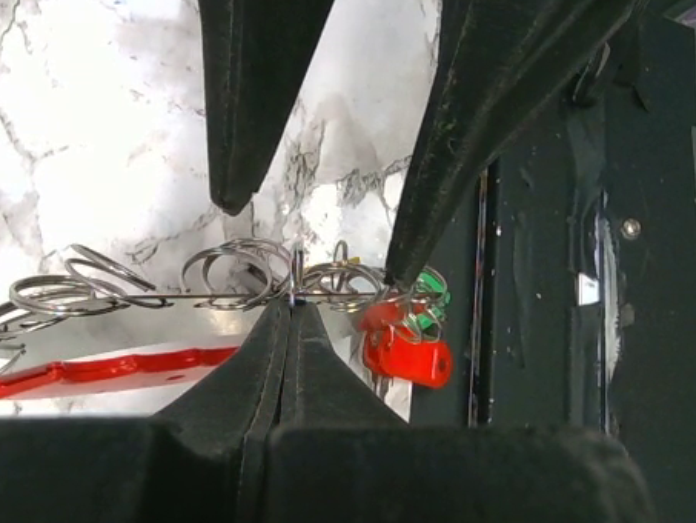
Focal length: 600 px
Query: How do the spot at 561,280 and the spot at 222,46 compare, which is closer to the camera?
Result: the spot at 222,46
Query: Taking depth into account, what's the distance between the spot at 480,514 and the spot at 119,231? Report lengths in mm.
Result: about 235 mm
Query: How far does the spot at 480,514 lie from the point of view of this shot? Report lengths in mm.
Result: about 31 mm
Query: From where this photo was taken, how far away is the spot at 154,263? Report lengths in mm.
Result: about 244 mm
